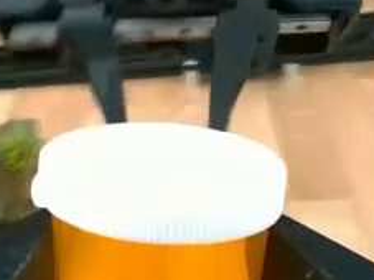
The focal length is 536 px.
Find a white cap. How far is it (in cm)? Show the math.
Location: (158, 178)
Edge pixels: (38, 172), (283, 194)
Size in the image = sqrt((283 - 38)^2 + (194 - 172)^2) = 246 px
True size ≈ 4.4 cm
Depth = focal length * true size / size in the image = 536 * 4.4 / 246 = 9.6 cm
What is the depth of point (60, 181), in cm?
9.7
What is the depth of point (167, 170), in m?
0.10
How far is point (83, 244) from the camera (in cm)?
8.7
